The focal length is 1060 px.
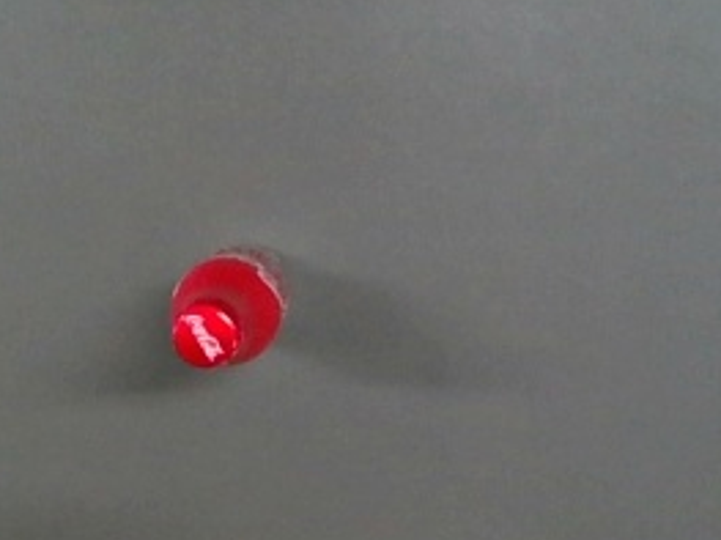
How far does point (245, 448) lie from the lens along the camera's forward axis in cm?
62.7

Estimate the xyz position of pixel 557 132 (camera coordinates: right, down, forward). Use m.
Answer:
(0.114, -0.078, 0.620)

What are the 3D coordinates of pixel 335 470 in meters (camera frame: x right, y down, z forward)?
(-0.015, 0.121, 0.631)

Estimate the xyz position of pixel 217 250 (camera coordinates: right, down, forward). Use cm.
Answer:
(-8.3, -1.1, 61.8)

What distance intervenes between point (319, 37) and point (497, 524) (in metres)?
0.308

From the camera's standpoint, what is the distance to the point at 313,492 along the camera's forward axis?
24.84 inches

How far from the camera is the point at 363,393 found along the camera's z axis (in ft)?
2.059

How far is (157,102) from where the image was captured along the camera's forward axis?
0.611 meters

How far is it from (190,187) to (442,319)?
16.6cm

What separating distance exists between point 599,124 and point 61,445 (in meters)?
0.368

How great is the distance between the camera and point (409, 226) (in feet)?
2.038

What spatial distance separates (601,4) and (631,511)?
30.1cm

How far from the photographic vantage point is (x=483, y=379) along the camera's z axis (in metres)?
0.629

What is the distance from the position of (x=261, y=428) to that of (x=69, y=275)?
144 mm

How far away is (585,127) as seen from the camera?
62.0 cm

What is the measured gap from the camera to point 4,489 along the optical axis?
62.4 centimetres

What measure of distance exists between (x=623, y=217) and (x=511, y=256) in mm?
69

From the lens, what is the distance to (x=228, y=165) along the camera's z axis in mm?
615
